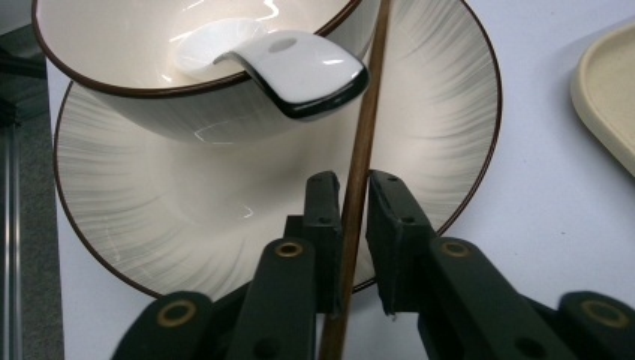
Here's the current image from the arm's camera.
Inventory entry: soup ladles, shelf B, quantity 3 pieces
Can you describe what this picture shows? A dark two-fingered gripper is positioned around a thin brown wooden stick over a brown-rimmed plate, with a bowl and a spoon on it.
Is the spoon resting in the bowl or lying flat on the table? Resting in the bowl
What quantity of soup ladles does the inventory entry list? 3 pieces
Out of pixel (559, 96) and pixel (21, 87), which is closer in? Pixel (559, 96)
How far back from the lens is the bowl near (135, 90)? 0.083 m
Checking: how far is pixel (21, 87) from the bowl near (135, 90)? 1.485 m
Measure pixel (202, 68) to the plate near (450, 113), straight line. 0.109 m
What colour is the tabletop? The tabletop is white.
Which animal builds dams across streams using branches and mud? Beavers build dams across streams using branches and mud.
